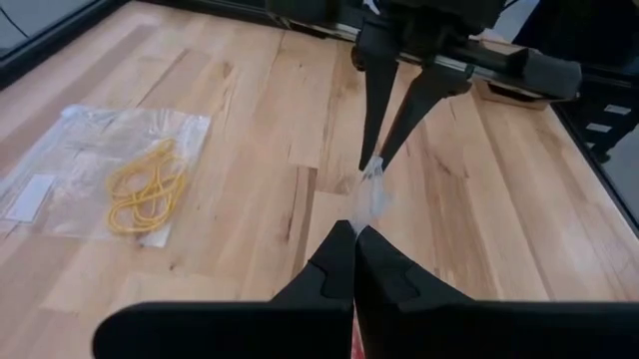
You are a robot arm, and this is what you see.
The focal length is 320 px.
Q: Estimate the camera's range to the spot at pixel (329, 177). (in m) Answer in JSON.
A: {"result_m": 0.345}
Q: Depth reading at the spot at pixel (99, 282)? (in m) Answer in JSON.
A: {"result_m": 0.236}
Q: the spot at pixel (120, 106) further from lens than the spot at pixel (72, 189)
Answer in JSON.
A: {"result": true}
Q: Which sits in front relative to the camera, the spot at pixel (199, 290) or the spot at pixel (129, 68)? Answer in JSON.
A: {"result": "spot at pixel (199, 290)"}
